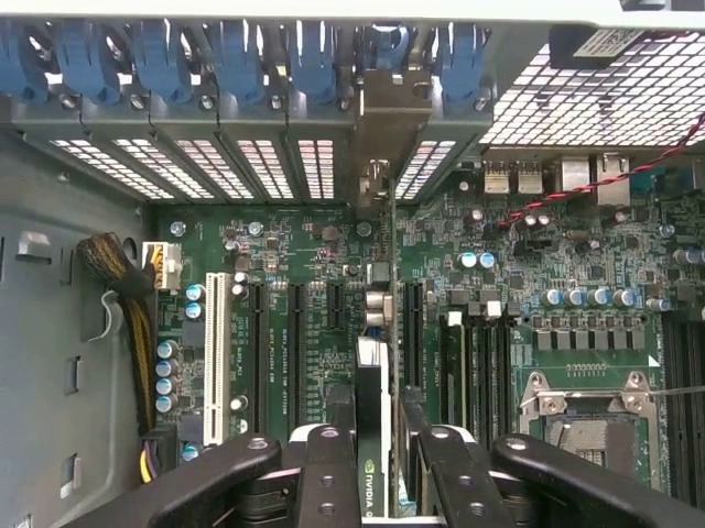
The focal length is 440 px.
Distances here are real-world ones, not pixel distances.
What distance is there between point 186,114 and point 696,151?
23.3cm

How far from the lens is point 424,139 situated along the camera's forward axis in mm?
141

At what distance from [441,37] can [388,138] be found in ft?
0.113

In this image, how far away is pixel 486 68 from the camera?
131 millimetres

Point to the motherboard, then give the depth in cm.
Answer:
[308, 286], 23.1 cm

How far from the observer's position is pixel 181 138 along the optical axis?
5.45 inches

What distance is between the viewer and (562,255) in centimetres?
23.7

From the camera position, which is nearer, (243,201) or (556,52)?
(556,52)

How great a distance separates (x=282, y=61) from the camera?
0.118 m

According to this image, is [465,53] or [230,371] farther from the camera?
[230,371]

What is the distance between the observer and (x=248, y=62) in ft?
0.370

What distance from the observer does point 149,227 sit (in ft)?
0.754

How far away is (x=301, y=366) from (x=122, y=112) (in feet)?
0.476

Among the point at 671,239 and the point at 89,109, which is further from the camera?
the point at 671,239

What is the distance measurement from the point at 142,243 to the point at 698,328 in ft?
0.991

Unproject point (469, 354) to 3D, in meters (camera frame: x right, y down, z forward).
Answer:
(0.062, 0.045, 0.227)

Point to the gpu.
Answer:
(375, 440)

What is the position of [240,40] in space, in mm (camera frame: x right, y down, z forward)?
(-28, -58, 109)

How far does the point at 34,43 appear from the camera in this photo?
116 millimetres
